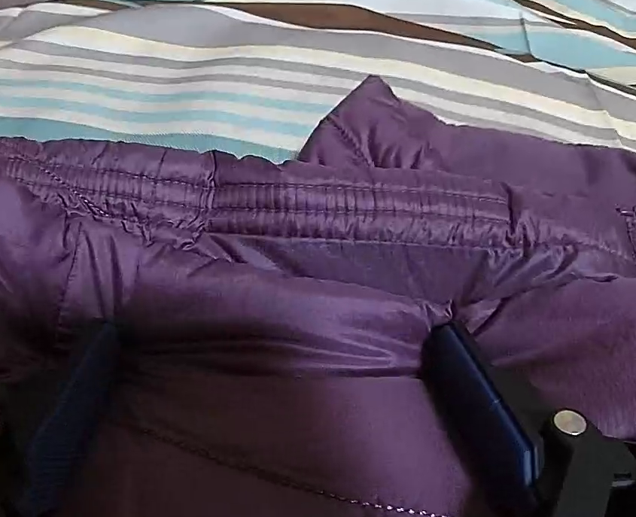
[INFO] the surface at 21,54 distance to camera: 21.9 cm.
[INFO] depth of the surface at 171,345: 10.5 cm.
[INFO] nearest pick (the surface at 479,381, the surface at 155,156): The surface at 479,381.
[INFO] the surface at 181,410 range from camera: 9.5 cm.
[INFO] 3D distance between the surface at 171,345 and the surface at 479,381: 6.9 cm.
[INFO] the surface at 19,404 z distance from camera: 6.8 cm.
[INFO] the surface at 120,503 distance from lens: 7.4 cm.
